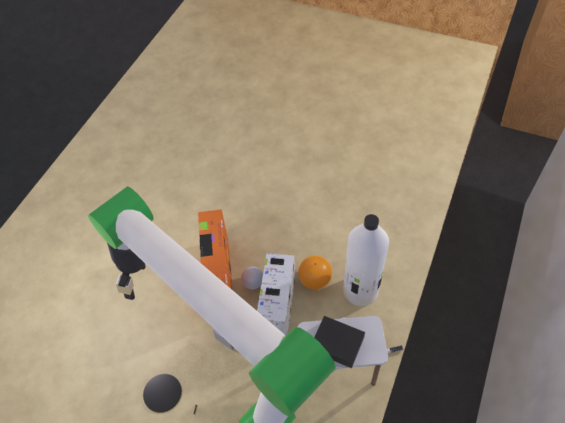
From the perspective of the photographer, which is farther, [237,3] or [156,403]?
[237,3]

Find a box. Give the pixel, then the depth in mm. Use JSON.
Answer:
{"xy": [340, 340], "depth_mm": 1194}

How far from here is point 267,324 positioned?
31.40 inches

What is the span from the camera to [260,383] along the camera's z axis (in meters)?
0.747

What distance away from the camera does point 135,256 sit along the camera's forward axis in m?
1.120

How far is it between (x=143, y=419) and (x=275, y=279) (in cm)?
42.3

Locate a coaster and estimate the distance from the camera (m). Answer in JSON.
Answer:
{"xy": [162, 393], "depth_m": 1.329}

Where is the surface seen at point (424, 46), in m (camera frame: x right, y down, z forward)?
(0.476, -0.554, 1.968)

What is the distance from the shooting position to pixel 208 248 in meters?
1.378

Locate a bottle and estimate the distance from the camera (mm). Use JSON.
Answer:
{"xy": [365, 261], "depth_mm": 1261}

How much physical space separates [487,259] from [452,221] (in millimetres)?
218

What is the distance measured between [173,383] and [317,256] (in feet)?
1.469

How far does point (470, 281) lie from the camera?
232.1 cm

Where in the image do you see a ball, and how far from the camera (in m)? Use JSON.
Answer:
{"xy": [252, 278], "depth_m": 1.432}

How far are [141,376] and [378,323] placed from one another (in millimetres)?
558

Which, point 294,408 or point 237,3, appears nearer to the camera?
point 294,408

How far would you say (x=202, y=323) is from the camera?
4.682 feet

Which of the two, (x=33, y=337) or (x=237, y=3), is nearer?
(x=33, y=337)

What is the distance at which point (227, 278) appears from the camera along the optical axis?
4.369ft

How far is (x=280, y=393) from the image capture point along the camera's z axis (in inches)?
28.26

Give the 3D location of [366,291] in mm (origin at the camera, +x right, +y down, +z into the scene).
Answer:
(195, 187, 1373)
